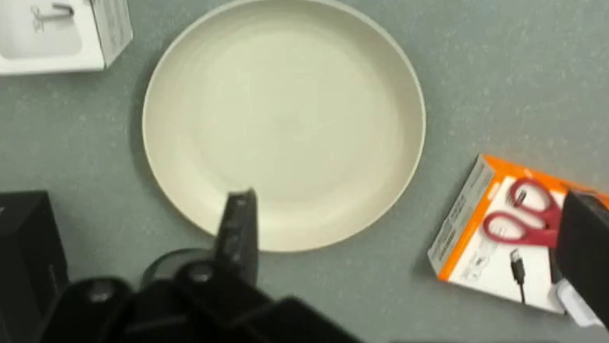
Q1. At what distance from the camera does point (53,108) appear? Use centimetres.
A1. 52.6 cm

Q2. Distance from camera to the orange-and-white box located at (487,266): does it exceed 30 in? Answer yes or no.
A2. No

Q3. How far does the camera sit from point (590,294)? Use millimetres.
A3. 146 mm

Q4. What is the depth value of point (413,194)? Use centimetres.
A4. 58.1 cm

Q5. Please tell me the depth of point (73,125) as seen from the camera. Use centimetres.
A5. 53.4 cm

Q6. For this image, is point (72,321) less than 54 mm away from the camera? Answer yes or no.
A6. No

